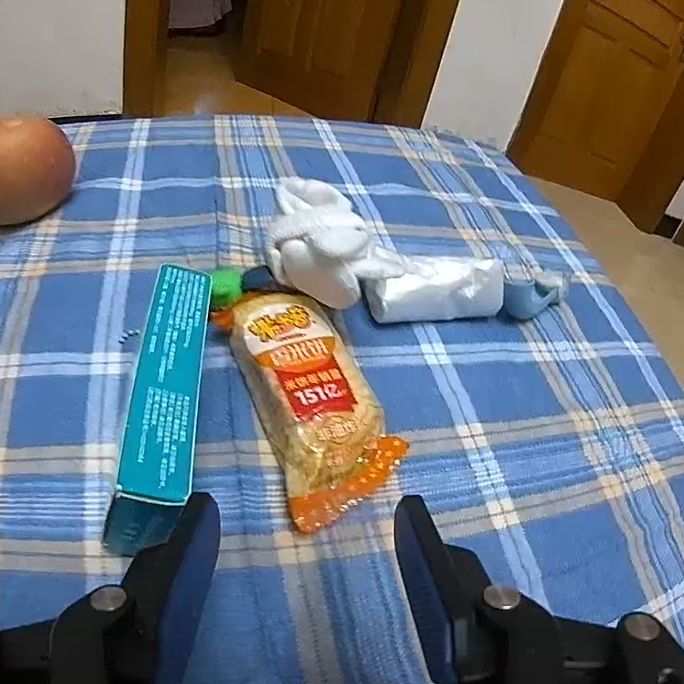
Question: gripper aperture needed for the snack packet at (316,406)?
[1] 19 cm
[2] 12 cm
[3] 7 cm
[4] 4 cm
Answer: 4

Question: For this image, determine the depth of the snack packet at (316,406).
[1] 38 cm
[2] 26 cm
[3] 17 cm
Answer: 3

